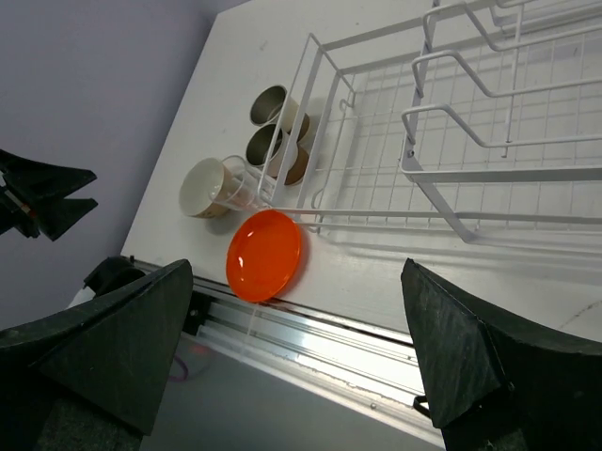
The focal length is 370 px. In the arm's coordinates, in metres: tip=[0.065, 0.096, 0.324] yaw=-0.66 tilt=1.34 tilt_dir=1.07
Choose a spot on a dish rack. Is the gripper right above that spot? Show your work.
Dish rack: pixel (391, 146)
Going straight down, the gripper lands at: (476, 341)
Error right in the image ≈ -0.072 m
Error up in the image ≈ 0.280 m
Image right, in the arm's axes = (cos(yaw), sin(yaw)) = (cos(-0.66), sin(-0.66)) = (0.790, -0.613)
Image up, in the arm's axes = (-sin(yaw), cos(yaw)) = (0.613, 0.790)
Move = error right × image right + error up × image up = -0.072 × (0.790, -0.613) + 0.280 × (0.613, 0.790) = (0.115, 0.265) m
Goal = tip + move = (0.065, 0.096) + (0.115, 0.265) = (0.180, 0.361) m
Length of the move = √(0.115² + 0.265²) = 0.289 m
Lined up (within 0.02 m)? 0.289 ≥ 0.02, so no
